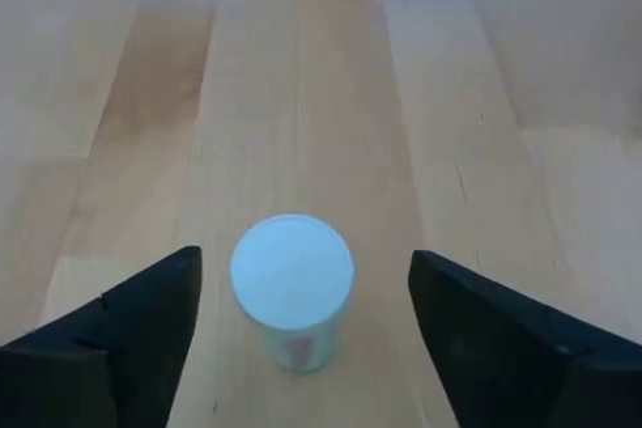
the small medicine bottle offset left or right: 0.2 inches to the left
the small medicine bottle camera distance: 3.5 inches
